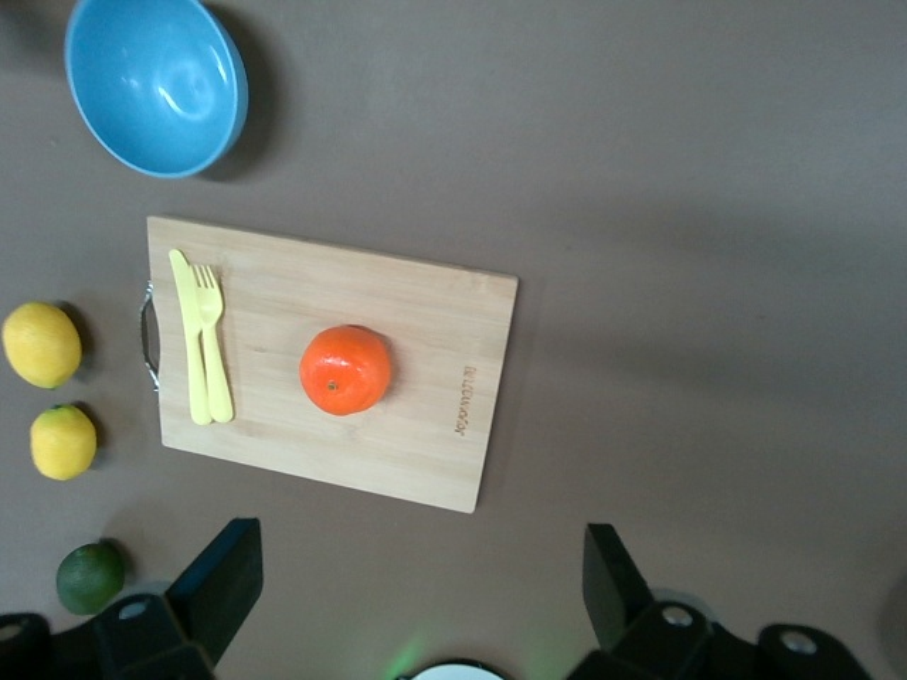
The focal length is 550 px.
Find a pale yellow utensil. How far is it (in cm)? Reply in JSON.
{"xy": [209, 296], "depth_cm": 49.1}
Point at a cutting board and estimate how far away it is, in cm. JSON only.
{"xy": [417, 446], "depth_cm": 52.3}
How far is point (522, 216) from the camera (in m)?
0.448
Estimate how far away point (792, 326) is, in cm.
44.7
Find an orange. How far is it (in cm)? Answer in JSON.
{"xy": [345, 367], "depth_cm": 44.1}
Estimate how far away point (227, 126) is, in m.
0.434
